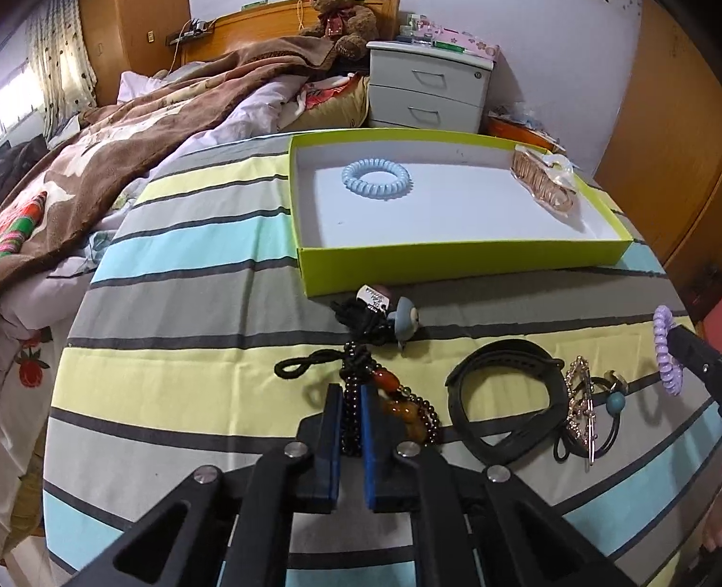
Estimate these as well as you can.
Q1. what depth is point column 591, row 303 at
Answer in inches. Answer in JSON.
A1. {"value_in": 6.5}

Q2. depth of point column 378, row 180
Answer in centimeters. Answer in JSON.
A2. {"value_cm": 22.5}

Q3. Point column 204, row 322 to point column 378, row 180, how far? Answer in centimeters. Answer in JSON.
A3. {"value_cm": 16.7}

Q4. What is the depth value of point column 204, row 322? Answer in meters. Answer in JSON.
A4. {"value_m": 0.143}

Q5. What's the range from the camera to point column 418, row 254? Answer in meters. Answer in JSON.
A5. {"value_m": 0.140}

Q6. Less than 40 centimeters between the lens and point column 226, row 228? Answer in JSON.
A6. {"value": true}

